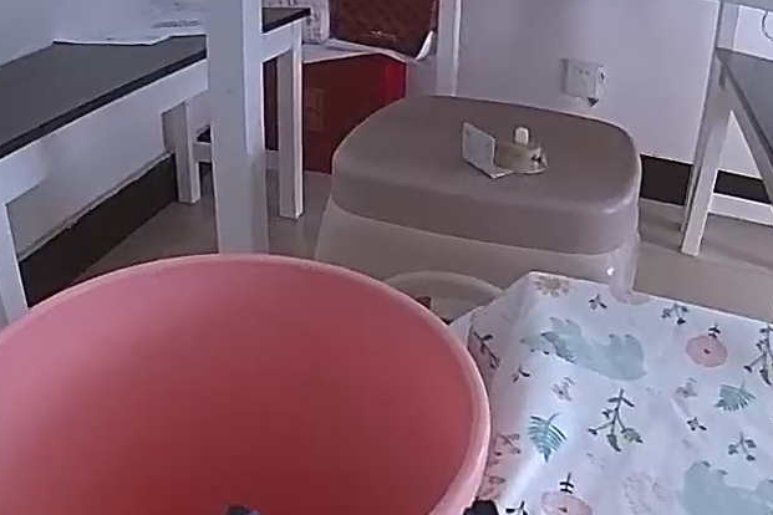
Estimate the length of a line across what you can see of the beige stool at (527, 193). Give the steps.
Real size ~ 26.1 cm
Opposite edges: (332, 183), (637, 199)
Size in pixels = sqrt((637 - 332)**2 + (199 - 183)**2) = 305 px
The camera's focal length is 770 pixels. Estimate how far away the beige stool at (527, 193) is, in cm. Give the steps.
Depth = focal length * real size / size in pixels = 770 * 26.1 / 305 = 65.9 cm
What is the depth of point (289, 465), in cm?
40.8
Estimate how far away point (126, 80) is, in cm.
94.9
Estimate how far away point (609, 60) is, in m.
1.665
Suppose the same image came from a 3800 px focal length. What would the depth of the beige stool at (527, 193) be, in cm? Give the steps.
Depth = focal length * real size / size in pixels = 3800 * 26.1 / 305 = 325.2 cm
